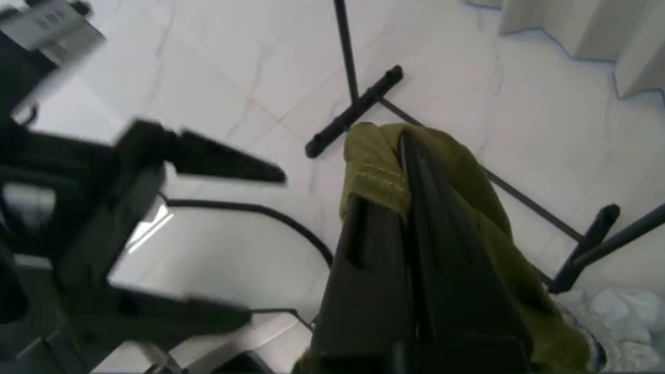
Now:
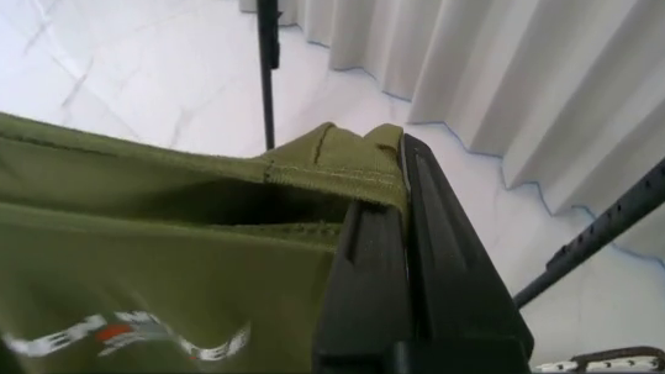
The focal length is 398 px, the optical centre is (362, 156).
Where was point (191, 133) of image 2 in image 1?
[273, 69]
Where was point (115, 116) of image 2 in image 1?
[202, 59]
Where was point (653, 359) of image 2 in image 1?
out of view
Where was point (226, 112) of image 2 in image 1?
[304, 43]
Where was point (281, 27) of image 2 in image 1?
out of view
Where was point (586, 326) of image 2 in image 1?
out of view
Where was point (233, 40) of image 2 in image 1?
out of view
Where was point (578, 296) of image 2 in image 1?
out of view
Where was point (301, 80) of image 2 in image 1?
[377, 0]
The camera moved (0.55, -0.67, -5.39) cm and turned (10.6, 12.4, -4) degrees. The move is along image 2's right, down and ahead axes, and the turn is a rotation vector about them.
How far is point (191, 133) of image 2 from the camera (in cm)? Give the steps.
Same point in image 1: (273, 69)
Lens distortion: small
Without the rotation = (273, 69) rotated by (-10.6, -12.4, 4) degrees = (184, 131)
Parallax in x = 184 − 191 = -7 px, too small to triangulate
Estimated depth ≈ 133.8 cm
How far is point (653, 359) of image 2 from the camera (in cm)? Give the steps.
Same point in image 1: out of view, so can't triangulate
Estimated depth ≈ 58.8 cm
